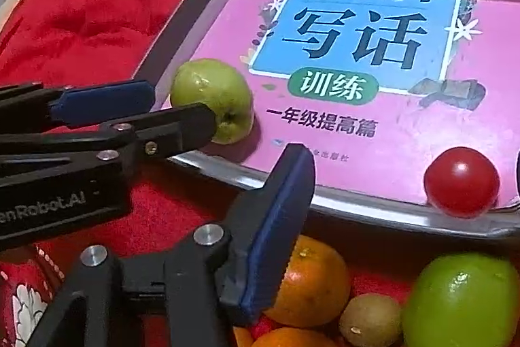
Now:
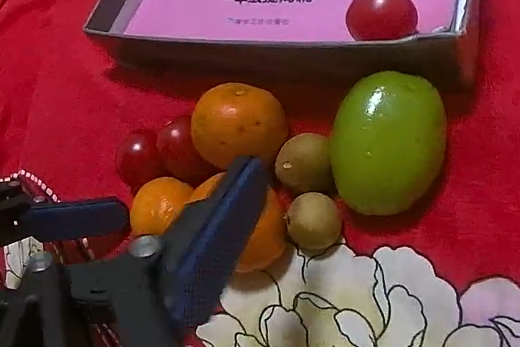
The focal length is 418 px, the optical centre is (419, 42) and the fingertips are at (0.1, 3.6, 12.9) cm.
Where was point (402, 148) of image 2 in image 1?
[483, 334]
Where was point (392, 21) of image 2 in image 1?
[475, 194]
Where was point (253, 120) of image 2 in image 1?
[322, 289]
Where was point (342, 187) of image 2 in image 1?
out of view
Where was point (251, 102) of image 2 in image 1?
[319, 267]
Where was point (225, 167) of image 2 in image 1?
[287, 324]
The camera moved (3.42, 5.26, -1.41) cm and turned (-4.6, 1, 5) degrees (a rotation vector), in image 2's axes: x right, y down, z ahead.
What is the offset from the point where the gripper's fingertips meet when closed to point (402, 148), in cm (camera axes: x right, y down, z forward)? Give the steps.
Same point in image 1: (483, 334)
Lens distortion: too large to triangulate
Estimated depth ≈ 13.9 cm
Right of the camera = (x - centre x) × depth / focal length = (402 - 419) × 13.9 / 418 = -0.6 cm
Down from the camera = (y - centre y) × depth / focal length = (148 - 42) × 13.9 / 418 = 3.5 cm
From the fingertips = (right, down, depth) - fingertips = (-0.6, 3.5, 13.9) - (0.1, 3.6, 12.9) = (-0.7, -0.1, 1.0) cm
Would closing now pinch that exact spot? maybe
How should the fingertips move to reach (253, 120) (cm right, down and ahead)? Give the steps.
Same point in image 1: (322, 289)
Lens distortion: too large to triangulate
Estimated depth ≈ 15.4 cm
Right of the camera ≈ -6.6 cm
Down from the camera ≈ 3.1 cm
From the fingertips = (right, down, depth) - fingertips = (-6.6, 3.1, 15.4) - (0.1, 3.6, 12.9) = (-6.7, -0.5, 2.5) cm
Would closing now pinch that exact spot? no
